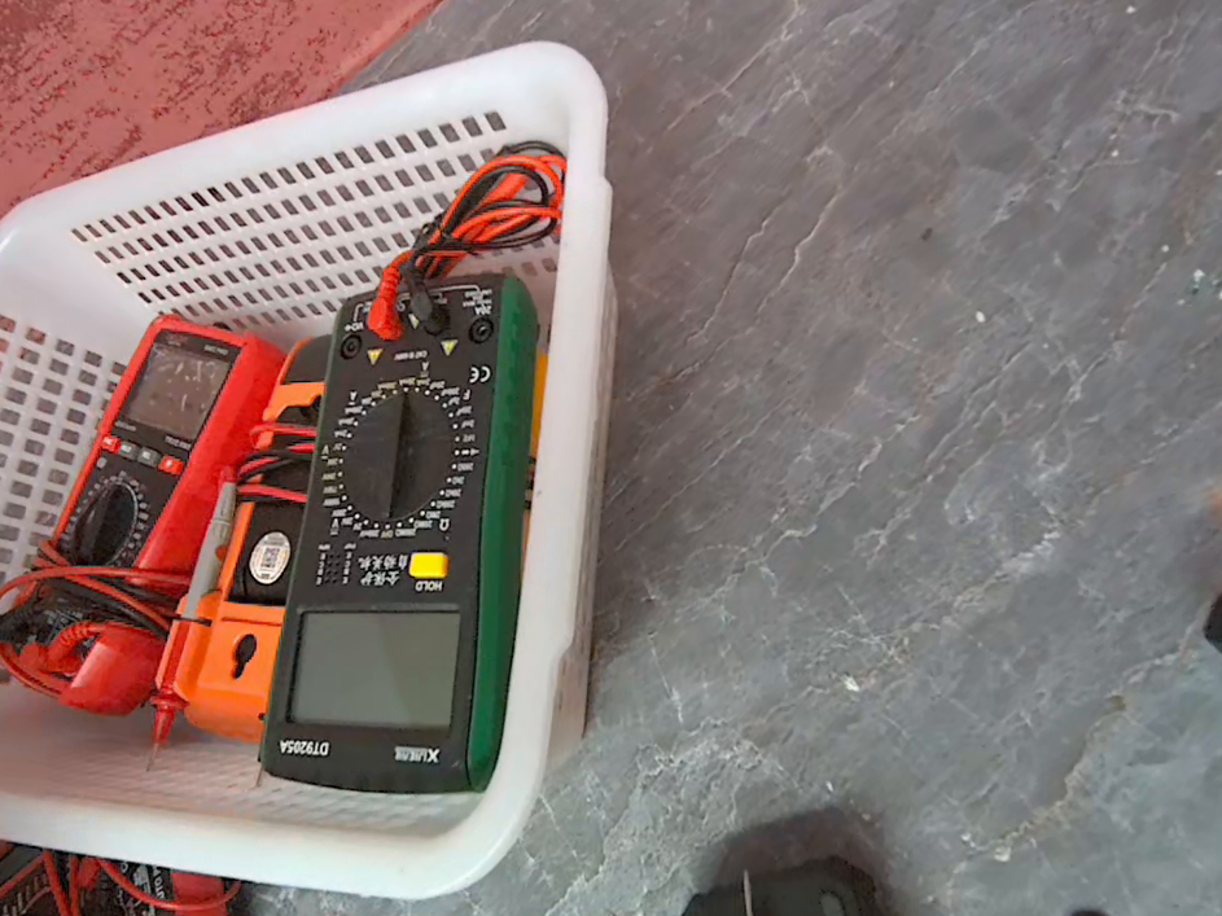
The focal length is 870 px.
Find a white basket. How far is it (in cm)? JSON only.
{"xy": [259, 222], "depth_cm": 40.0}
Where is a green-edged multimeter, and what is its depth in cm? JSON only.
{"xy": [407, 573], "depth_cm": 29.1}
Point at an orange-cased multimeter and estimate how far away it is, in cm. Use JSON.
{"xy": [200, 373], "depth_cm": 41.3}
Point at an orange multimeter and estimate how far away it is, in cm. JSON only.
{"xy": [226, 632], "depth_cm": 35.3}
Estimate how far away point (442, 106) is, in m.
0.331
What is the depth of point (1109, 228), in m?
0.314
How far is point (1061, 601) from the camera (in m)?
0.283
